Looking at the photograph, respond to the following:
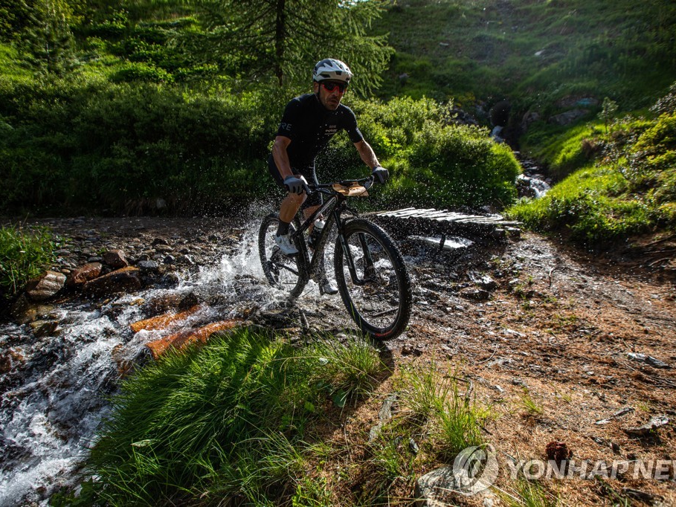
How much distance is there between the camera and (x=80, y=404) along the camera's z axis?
11.4 feet

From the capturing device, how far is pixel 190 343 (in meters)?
3.60

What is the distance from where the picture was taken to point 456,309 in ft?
15.6

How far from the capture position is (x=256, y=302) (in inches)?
206

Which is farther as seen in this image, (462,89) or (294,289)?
(462,89)

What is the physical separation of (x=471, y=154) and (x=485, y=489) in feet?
33.2

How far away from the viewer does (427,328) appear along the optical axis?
4165 mm

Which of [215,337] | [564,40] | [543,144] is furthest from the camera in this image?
[564,40]

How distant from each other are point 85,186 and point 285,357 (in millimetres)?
8552

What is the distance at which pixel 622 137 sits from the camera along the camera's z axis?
9.73 m

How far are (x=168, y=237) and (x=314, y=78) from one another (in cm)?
515

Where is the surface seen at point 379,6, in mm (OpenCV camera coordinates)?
(1355, -8040, 10486)

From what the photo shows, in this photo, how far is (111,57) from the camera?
16525 millimetres

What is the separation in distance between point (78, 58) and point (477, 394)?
70.4ft

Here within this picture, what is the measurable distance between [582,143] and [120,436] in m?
15.2

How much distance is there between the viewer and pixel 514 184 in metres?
10.2

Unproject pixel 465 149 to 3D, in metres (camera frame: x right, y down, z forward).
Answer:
(4.05, -3.31, 10.18)

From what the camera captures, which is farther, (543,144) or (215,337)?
(543,144)

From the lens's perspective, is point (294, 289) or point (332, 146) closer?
point (294, 289)

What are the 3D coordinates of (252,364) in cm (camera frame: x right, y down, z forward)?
(-77, 101, 293)

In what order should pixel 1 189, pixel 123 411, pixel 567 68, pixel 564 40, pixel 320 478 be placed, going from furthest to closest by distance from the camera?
pixel 564 40 → pixel 567 68 → pixel 1 189 → pixel 123 411 → pixel 320 478

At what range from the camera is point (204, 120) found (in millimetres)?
9348

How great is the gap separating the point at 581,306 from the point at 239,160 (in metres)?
8.89
